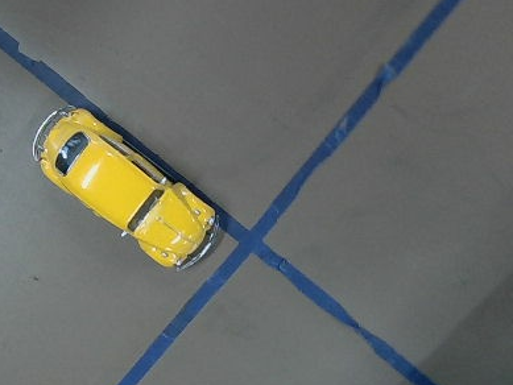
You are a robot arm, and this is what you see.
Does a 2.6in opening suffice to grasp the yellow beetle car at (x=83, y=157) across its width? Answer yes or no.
yes
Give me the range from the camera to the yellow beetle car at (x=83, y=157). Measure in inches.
About 13.9in.
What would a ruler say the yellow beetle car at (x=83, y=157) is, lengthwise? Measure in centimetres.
Looks like 13.4cm.
